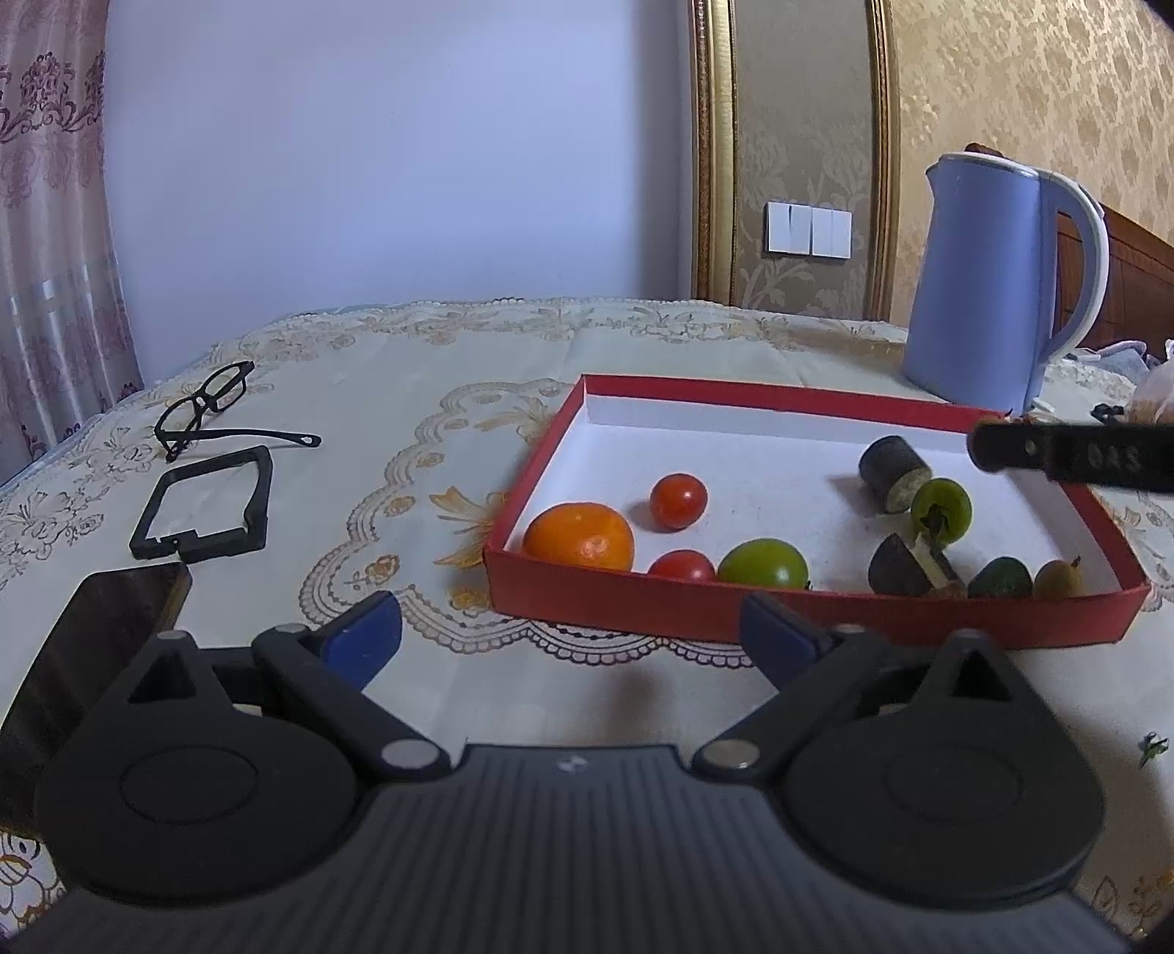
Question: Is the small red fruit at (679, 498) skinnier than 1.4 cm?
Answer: no

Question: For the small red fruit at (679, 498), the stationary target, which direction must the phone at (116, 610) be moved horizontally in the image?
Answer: right

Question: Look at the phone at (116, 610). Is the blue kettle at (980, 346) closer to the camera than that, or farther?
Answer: farther

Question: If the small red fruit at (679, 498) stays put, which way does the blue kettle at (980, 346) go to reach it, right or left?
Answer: left

